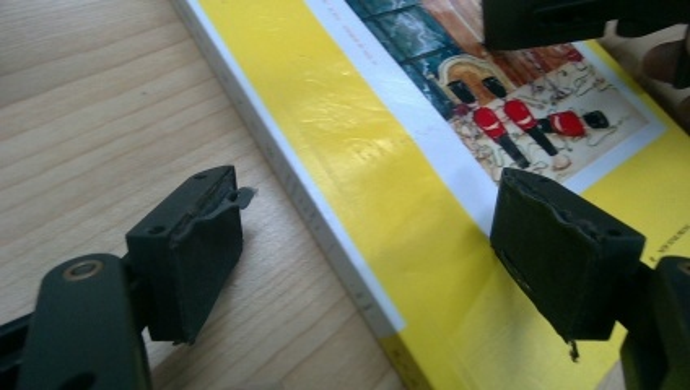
**Question:** depth of pixel (18, 278)
(Unit: centimeters)
**Answer:** 8.8 centimetres

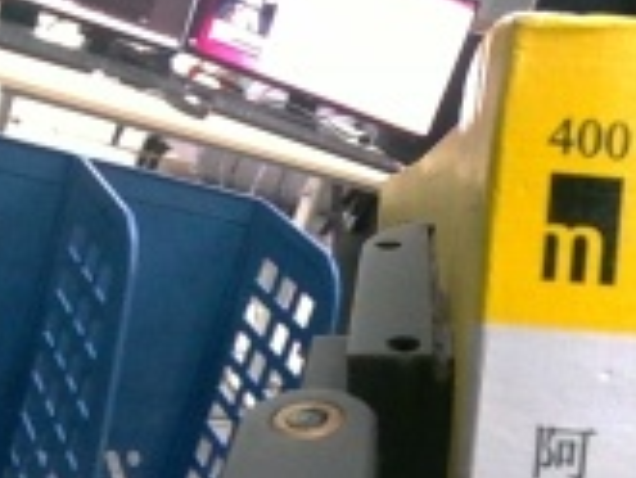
**Question:** depth of pixel (572, 86)
(Unit: centimeters)
**Answer:** 7.0 centimetres

